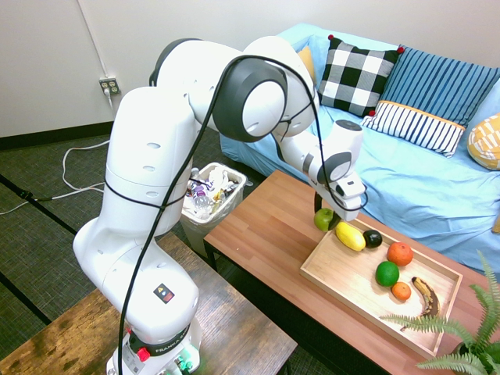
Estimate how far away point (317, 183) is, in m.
0.927
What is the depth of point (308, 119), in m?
0.538
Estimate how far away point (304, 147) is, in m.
0.742
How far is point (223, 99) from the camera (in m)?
0.364
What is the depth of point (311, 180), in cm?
95.7
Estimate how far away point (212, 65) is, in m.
0.384
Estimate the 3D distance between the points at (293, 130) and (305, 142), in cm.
20.4
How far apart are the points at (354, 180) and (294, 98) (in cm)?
41.0
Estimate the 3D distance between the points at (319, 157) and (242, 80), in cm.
39.8
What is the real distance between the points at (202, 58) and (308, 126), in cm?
23.4
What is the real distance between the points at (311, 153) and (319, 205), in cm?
28.5
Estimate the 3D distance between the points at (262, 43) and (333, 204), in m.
0.533
